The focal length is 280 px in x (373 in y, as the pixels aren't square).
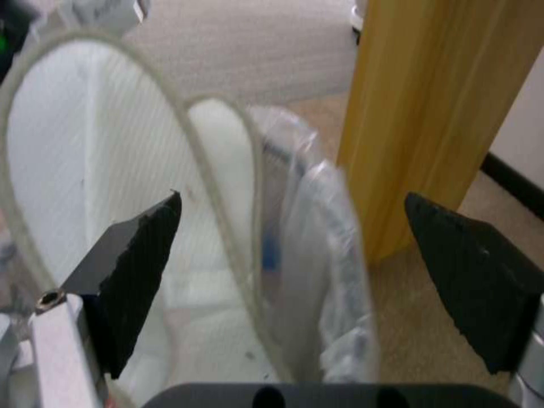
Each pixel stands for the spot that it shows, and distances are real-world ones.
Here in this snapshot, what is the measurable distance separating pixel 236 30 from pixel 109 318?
161.2cm

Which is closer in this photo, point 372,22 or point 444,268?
point 444,268

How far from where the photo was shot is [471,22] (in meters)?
0.350

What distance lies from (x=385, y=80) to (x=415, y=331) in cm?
36.3

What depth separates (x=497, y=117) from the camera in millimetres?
496

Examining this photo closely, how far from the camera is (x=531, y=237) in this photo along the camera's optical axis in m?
0.656

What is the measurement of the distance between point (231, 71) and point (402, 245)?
89.2cm

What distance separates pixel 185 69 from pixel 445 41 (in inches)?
40.65

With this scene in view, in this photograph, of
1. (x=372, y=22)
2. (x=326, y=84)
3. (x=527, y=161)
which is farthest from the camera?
(x=326, y=84)

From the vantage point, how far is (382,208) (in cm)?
47.8

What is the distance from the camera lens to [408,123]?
1.296ft

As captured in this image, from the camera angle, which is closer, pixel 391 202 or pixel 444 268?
pixel 444 268

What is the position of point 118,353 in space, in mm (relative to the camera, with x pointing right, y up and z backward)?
(-42, -31, -74)

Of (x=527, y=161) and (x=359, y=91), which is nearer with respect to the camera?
(x=359, y=91)

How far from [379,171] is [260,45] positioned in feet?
3.729

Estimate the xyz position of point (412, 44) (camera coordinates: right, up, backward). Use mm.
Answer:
(169, 145, -326)

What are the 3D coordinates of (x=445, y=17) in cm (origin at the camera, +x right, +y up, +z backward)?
(21.1, 17.0, -32.8)

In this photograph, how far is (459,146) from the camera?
0.489 m

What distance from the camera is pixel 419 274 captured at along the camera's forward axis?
1.919 feet

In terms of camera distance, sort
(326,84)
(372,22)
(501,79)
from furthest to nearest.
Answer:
(326,84), (501,79), (372,22)

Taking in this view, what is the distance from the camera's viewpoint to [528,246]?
0.639 meters

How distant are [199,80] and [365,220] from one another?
87.0 cm

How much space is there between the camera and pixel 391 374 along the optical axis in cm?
45.9
